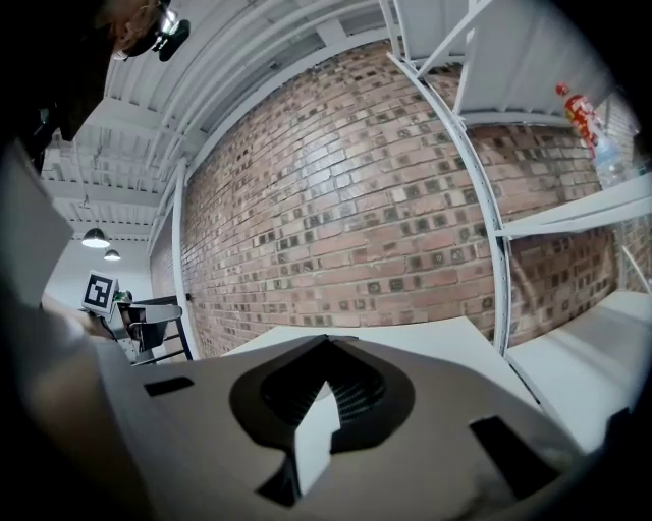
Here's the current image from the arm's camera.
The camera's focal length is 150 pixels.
the point at x=211, y=243 distance from viewpoint:
105 centimeters
depth order the point at x=232, y=341 vs the point at x=252, y=236 - farther:
The point at x=232, y=341
Euclidean the point at x=211, y=243–the point at x=286, y=116:
106 centimeters
the point at x=286, y=116 range from camera:
71 centimeters
the point at x=260, y=264 depth estimate:
78 centimeters
depth order the point at x=457, y=275 vs the point at x=219, y=283 - farther:
The point at x=219, y=283
distance between the point at x=252, y=236 and the point at x=457, y=275:
95 centimeters
